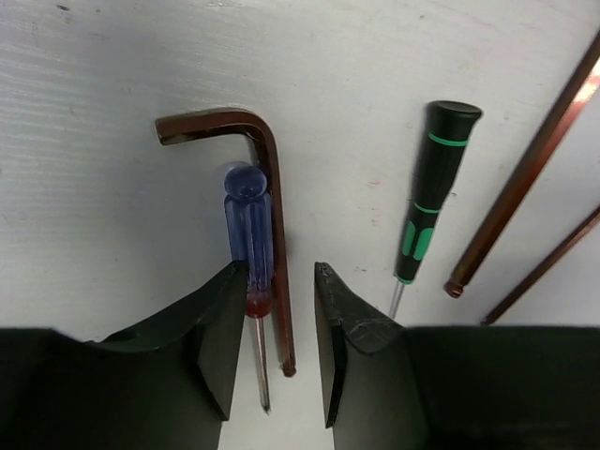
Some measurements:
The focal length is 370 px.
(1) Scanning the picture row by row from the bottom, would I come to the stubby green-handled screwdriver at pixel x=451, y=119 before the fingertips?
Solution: No.
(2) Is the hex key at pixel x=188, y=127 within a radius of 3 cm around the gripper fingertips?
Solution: no
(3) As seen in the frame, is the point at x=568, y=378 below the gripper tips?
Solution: Yes.
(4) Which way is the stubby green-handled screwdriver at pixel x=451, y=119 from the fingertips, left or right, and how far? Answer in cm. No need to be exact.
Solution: 7 cm to the right to line up with the stubby green-handled screwdriver at pixel x=451, y=119.
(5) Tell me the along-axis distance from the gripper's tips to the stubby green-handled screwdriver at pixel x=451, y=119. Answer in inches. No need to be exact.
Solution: Looks like 2 in.
